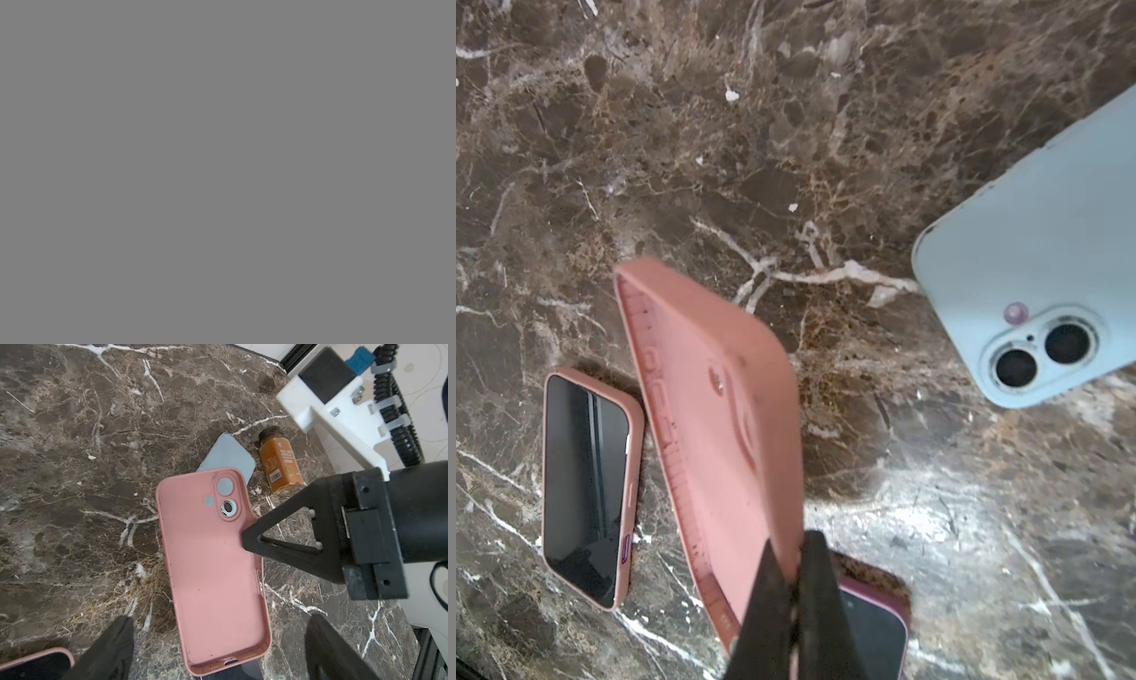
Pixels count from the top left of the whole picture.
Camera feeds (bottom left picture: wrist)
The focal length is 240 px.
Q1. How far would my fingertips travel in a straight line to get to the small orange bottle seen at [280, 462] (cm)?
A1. 32.8

